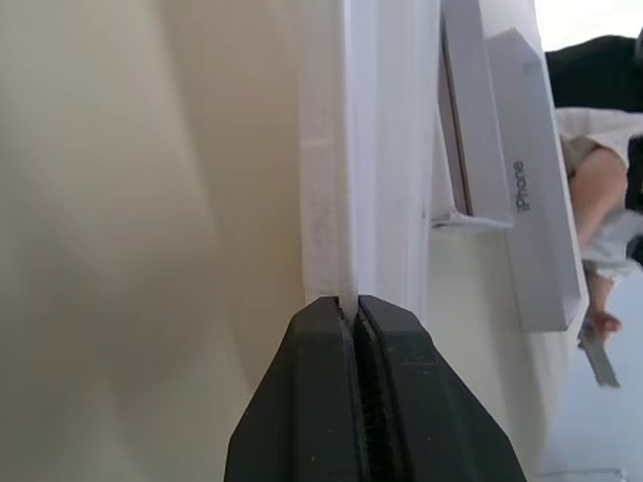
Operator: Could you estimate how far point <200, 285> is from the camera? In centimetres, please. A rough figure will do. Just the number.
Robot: 12
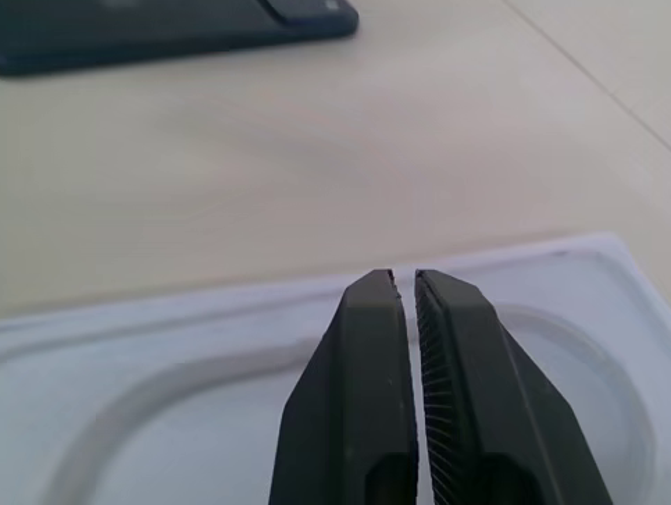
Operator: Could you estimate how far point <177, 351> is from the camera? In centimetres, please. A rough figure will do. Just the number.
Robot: 14
